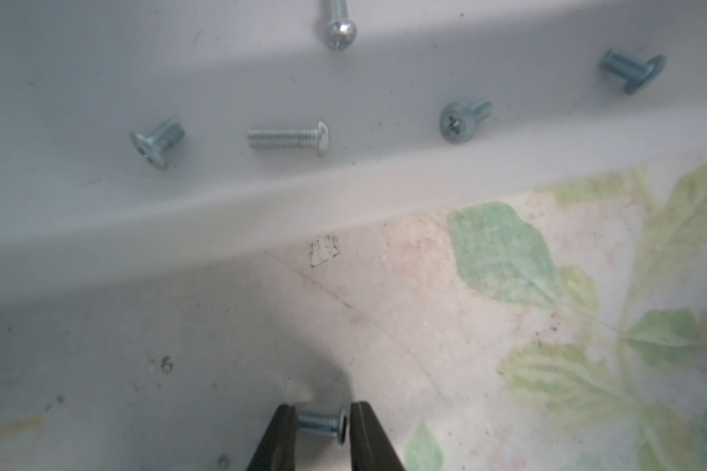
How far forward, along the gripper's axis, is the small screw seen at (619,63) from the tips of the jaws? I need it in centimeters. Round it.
~5 centimeters
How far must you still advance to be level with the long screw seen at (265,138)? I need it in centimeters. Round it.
~3 centimeters
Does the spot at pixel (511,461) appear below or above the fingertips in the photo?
Below
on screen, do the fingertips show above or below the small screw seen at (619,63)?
Below
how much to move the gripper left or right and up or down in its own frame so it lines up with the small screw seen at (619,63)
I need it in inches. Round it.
Right: 4 inches / up: 4 inches
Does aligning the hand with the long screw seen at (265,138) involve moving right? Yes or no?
No
